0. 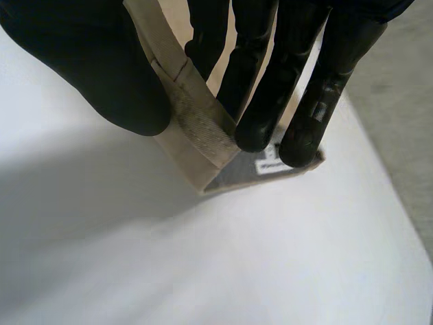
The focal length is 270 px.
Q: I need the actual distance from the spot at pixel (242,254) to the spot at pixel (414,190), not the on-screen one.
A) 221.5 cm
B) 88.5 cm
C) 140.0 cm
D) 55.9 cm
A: D)
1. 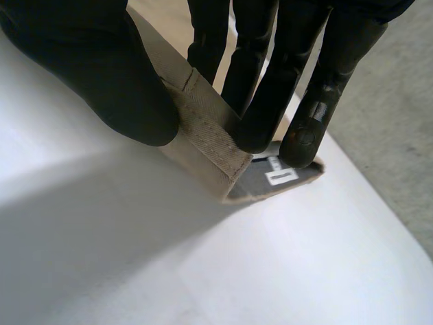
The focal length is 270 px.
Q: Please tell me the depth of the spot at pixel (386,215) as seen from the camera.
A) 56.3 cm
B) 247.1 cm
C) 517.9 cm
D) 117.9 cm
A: A)
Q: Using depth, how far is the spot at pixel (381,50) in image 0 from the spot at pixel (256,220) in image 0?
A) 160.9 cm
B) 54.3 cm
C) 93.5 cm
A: B)
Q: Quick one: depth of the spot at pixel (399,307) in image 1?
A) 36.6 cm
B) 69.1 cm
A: A)
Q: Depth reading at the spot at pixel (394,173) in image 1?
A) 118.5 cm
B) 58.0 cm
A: B)
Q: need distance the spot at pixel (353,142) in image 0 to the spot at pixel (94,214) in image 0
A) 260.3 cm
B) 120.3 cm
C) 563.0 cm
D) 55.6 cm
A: D)
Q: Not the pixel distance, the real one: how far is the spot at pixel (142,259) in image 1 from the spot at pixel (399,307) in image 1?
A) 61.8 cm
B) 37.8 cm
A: B)
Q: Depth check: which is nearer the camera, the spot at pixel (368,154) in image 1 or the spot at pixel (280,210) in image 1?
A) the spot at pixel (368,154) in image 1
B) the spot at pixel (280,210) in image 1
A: B)
